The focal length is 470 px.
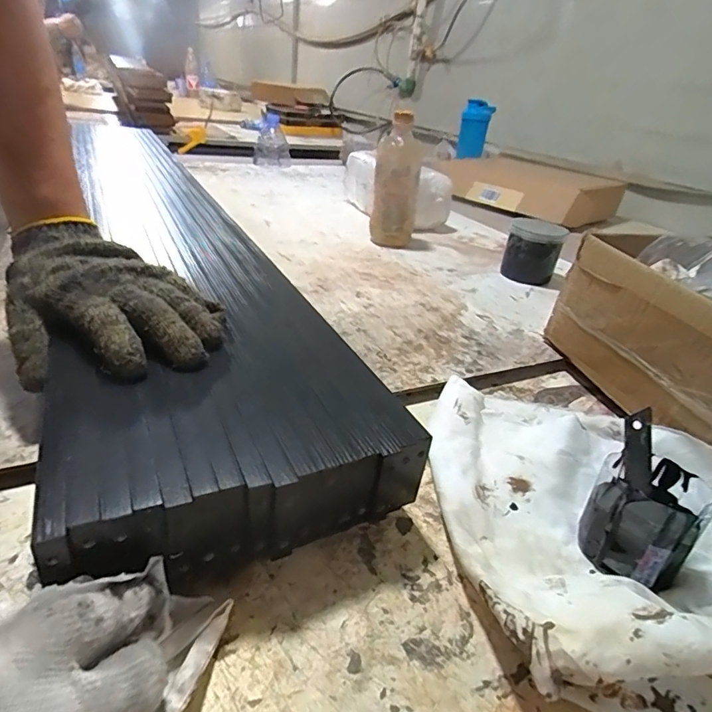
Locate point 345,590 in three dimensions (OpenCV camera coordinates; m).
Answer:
(-0.006, 0.129, 0.258)

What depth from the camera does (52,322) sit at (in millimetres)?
315

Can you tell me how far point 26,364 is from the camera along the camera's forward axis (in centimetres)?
30.2

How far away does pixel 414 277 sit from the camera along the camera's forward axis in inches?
26.96

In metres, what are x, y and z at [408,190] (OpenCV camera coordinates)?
(0.086, -0.272, 0.771)

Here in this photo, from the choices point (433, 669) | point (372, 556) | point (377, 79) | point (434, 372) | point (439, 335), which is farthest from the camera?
point (377, 79)

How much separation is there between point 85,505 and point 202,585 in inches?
3.04

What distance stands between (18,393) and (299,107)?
2.659 meters

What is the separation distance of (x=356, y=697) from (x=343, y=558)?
7.2 cm

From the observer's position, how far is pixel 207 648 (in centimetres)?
21.4

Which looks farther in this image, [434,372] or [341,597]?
[434,372]

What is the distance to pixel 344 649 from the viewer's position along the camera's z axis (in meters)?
0.231

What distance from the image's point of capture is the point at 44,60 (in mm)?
328

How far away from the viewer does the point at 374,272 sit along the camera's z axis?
0.678 m

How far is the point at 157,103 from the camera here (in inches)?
76.15

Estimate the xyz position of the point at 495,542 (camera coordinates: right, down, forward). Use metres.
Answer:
(0.086, 0.116, 0.290)

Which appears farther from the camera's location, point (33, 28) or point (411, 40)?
point (411, 40)

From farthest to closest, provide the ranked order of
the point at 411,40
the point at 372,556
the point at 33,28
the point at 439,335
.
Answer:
the point at 411,40 → the point at 439,335 → the point at 33,28 → the point at 372,556

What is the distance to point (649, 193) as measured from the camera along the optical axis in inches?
47.89

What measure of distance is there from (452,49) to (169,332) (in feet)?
7.158

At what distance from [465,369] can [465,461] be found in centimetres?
13.9

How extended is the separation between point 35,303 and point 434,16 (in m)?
2.318

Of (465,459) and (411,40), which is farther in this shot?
(411,40)
